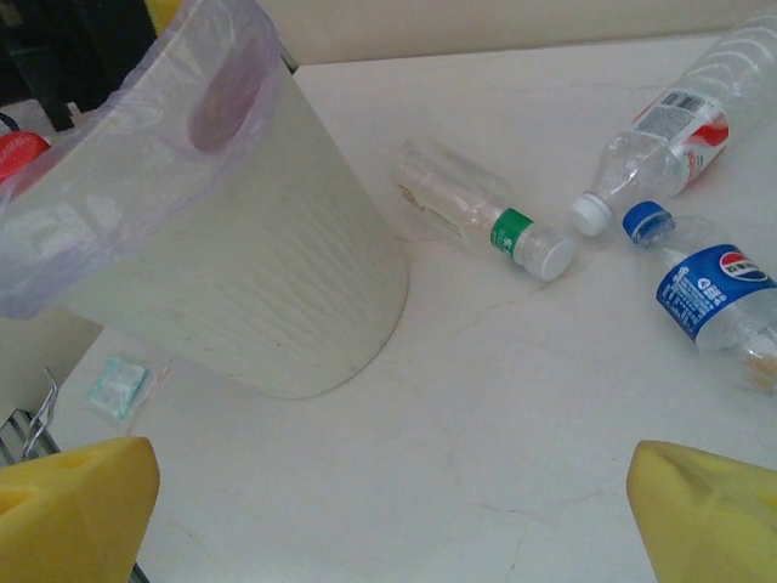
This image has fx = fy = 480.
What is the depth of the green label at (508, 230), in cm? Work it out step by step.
Real span ≈ 3.3 cm
Opposite edges: (499, 248), (518, 213)
Span in pixels = √((518 - 499)² + (248 - 213)²) = 40 px
Depth = focal length · real span / span in pixels = 480 · 3.3 / 40 = 39.6 cm
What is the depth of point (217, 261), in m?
0.284
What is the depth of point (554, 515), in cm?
31.8
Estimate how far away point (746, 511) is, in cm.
6.5
